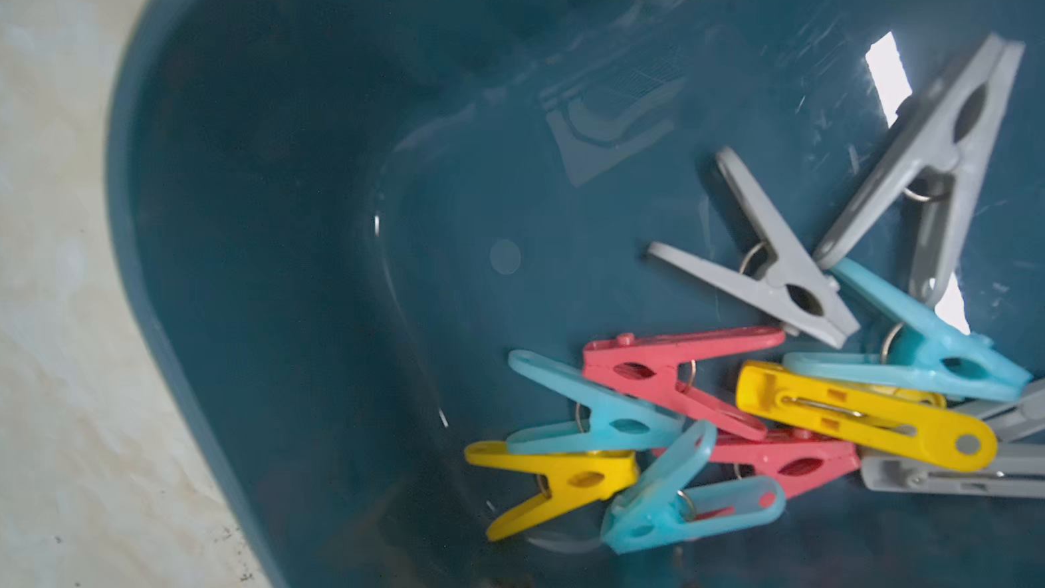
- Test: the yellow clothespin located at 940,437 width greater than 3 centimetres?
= no
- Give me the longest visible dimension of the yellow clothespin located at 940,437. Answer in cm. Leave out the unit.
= 6.8
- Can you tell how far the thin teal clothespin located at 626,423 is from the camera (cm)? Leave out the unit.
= 13.8
